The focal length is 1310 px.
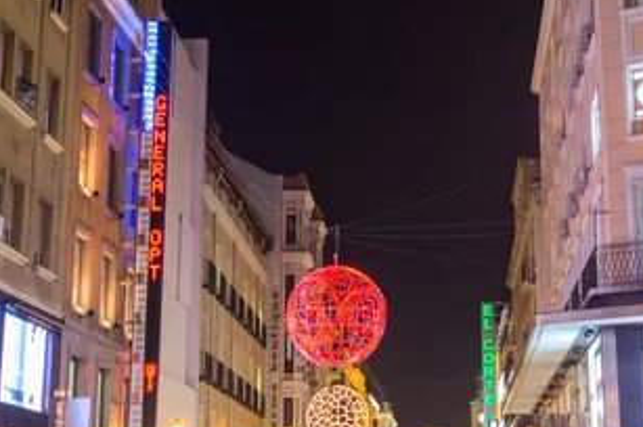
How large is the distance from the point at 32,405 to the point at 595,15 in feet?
54.6

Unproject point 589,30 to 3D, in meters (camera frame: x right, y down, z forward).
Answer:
(7.11, -4.86, 34.40)

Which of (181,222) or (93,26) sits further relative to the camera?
(181,222)

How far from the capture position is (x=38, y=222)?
2794 cm

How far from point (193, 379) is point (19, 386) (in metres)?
14.1

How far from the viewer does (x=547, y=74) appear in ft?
164

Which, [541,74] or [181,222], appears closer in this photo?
[181,222]

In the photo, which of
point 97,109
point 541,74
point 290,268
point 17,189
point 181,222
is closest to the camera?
point 17,189

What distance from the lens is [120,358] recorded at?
3309 centimetres

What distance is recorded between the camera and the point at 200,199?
4086 cm

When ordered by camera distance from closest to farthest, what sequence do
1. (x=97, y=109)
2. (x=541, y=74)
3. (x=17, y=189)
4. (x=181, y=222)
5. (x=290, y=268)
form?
(x=17, y=189), (x=97, y=109), (x=181, y=222), (x=541, y=74), (x=290, y=268)

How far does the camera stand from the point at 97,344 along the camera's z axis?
1242 inches

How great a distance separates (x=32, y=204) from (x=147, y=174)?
6.21 metres

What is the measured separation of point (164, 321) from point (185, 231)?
12.9 ft

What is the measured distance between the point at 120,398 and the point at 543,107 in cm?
2499

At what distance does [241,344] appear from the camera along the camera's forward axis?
54003mm

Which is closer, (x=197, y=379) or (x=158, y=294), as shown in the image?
(x=158, y=294)

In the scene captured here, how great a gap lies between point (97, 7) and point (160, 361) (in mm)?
9315

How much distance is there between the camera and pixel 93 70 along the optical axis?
31858 mm

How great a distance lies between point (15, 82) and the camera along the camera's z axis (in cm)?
2638

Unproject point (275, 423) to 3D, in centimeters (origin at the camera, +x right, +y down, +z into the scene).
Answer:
(-216, 990, 6261)

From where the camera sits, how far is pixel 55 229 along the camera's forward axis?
2865 centimetres

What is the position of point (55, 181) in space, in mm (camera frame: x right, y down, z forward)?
(-5789, -715, 28729)
